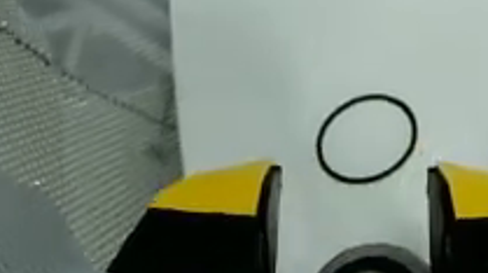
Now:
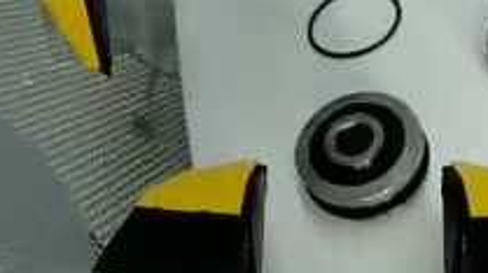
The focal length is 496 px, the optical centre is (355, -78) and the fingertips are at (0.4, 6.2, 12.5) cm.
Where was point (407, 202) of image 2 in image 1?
out of view
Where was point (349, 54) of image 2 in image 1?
[361, 180]
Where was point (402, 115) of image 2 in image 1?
[416, 271]
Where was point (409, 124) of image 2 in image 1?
out of view
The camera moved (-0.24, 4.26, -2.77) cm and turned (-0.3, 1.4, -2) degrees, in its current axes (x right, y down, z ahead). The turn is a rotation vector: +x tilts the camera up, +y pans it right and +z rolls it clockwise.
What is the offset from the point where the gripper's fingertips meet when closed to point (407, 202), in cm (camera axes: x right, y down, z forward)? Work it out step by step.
In image 1: out of view, so can't triangulate
Depth: about 13.9 cm
Right of the camera: about 1.7 cm
Down from the camera: about 8.9 cm
From the fingertips = (right, down, depth) - fingertips = (1.7, 8.9, 13.9) - (0.4, 6.2, 12.5) = (1.3, 2.7, 1.4) cm
Would the fingertips close on that exact spot? no
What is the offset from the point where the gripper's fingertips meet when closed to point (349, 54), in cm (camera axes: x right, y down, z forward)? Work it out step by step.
In image 1: (361, 180)
Lens distortion: too large to triangulate
Depth: about 20.0 cm
Right of the camera: about -0.3 cm
Down from the camera: about 5.5 cm
From the fingertips = (right, down, depth) - fingertips = (-0.3, 5.5, 20.0) - (0.4, 6.2, 12.5) = (-0.7, -0.7, 7.5) cm
Would the fingertips close on that exact spot? no
